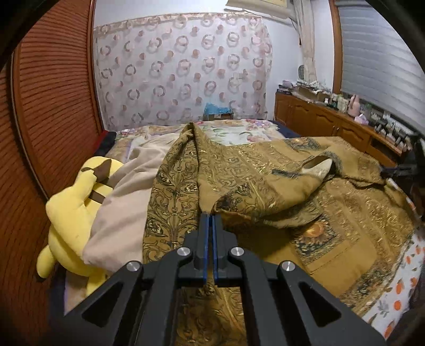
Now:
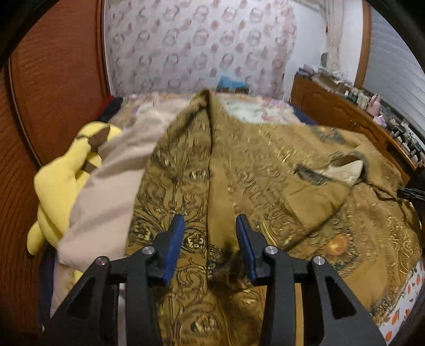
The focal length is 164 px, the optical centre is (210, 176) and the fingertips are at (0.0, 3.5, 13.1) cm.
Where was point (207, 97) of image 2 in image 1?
[192, 129]
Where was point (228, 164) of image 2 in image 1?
[212, 177]
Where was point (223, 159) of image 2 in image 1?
[207, 174]
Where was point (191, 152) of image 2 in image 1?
[184, 173]
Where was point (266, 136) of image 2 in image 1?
[245, 155]
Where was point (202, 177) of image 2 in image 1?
[194, 190]
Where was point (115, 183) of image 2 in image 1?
[129, 199]
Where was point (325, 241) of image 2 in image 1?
[301, 226]
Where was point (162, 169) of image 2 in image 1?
[165, 185]
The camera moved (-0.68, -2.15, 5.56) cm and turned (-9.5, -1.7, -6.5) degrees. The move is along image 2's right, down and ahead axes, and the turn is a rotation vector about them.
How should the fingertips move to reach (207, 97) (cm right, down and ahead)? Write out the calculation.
In image 1: (192, 129)
Lens distortion: small
Corrected for the turn = (192, 129) rotated by (9.5, 1.7, 6.5) degrees = (203, 96)
Disparity in x = 203 - 207 = -4 px, too small to triangulate
Depth by eye ~ 22.4 cm
Right of the camera ~ -0.5 cm
Down from the camera ~ -11.8 cm
Offset = (right, down, depth) - fingertips = (-0.5, -11.8, 22.4) - (0.0, 3.5, 13.1) = (-0.5, -15.3, 9.3) cm
Is that point where the fingertips would close? no
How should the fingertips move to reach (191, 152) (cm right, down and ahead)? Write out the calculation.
In image 1: (184, 173)
Lens distortion: small
Corrected for the turn = (184, 173) rotated by (9.5, 1.7, 6.5) degrees = (191, 143)
Disparity in y = 143 - 152 = -9 px, too small to triangulate
Depth by eye ~ 17.5 cm
Right of the camera = (x - centre x) * depth / focal length = (191 - 210) * 17.5 / 164 = -2.0 cm
Down from the camera = (y - centre y) * depth / focal length = (152 - 176) * 17.5 / 164 = -2.6 cm
Offset = (right, down, depth) - fingertips = (-2.0, -2.6, 17.5) - (0.0, 3.5, 13.1) = (-2.0, -6.1, 4.4) cm
Is that point where the fingertips would close? no
